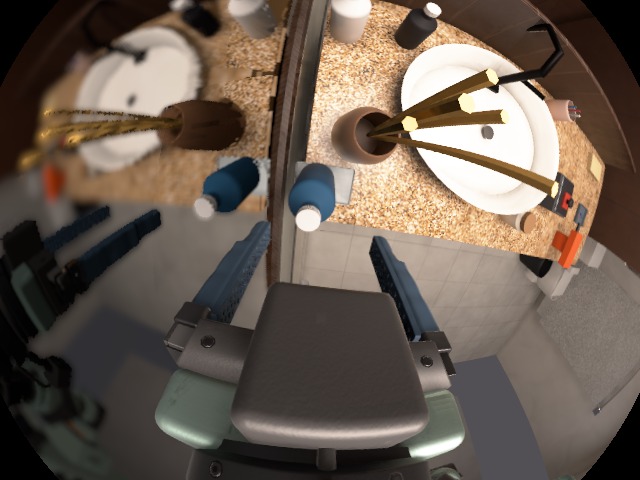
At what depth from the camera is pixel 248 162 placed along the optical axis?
252 mm

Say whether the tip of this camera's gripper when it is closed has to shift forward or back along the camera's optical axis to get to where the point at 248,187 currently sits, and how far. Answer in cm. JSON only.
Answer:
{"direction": "forward", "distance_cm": 10.2}

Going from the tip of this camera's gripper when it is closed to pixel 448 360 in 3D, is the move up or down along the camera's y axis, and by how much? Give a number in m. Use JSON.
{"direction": "down", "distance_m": 0.049}

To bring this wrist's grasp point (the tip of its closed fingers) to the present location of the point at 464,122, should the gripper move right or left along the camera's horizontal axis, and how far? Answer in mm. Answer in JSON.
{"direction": "right", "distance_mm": 89}

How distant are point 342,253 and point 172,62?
1552 mm

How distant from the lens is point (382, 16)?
11.99 inches

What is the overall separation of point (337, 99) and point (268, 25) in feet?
0.907

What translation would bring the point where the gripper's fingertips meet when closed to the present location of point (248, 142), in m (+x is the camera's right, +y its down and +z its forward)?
(-0.089, -0.119, 0.067)

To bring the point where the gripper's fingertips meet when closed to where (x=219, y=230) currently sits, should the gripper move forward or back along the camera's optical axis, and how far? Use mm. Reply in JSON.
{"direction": "forward", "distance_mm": 32}

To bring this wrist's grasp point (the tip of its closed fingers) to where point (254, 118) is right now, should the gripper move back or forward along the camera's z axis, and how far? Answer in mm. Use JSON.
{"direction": "forward", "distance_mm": 66}

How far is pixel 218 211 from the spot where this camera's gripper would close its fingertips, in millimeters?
106

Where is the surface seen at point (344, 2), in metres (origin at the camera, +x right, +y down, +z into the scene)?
(0.043, -0.417, 0.204)

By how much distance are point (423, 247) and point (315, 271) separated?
2.883ft

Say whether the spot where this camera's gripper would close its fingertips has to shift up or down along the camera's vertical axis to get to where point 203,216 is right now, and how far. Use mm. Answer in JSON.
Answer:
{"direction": "up", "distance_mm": 18}

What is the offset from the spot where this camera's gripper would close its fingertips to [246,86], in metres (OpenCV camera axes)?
(-0.082, -0.167, 0.014)

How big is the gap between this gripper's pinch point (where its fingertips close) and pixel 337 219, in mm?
386

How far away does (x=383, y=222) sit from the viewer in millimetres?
548

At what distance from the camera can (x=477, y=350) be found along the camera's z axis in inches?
88.71

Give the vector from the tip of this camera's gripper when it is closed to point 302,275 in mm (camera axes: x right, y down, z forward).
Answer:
(-141, 285, 1517)

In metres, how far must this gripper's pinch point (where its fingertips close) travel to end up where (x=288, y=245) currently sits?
1.122
